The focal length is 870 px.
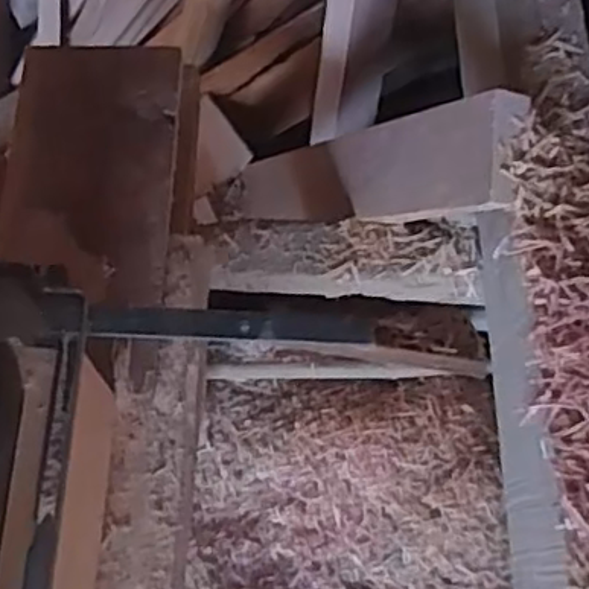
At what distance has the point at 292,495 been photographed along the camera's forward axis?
1142mm

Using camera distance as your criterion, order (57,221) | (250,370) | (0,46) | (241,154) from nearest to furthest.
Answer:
(57,221) → (241,154) → (250,370) → (0,46)

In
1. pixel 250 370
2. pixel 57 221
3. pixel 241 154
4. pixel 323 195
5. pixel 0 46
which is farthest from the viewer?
pixel 0 46

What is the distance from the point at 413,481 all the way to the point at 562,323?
1.874 ft

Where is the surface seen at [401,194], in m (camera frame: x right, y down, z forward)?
(0.079, -0.076, 0.656)

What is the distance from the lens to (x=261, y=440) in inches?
46.45

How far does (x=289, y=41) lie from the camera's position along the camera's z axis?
89.8 centimetres

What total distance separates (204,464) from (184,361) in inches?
25.78

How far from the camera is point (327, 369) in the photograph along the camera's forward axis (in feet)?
3.62

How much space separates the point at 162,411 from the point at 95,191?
15.6 cm

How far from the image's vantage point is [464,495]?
40.94 inches

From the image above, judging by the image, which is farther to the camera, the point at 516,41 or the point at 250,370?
the point at 250,370

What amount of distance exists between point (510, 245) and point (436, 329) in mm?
321

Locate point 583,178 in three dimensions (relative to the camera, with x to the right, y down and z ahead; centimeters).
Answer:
(18.8, -7.7, 58.1)

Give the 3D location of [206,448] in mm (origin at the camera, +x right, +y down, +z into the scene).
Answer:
(-121, 207, 1186)

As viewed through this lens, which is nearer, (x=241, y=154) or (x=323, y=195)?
(x=323, y=195)

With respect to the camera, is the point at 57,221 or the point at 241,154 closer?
the point at 57,221

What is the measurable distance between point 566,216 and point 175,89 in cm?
27.8

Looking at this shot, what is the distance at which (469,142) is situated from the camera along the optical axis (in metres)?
0.60

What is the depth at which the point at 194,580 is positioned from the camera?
1132mm

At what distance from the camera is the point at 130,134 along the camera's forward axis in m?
0.59

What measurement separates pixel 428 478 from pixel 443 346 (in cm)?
25.5

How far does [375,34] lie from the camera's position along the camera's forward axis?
2.785ft
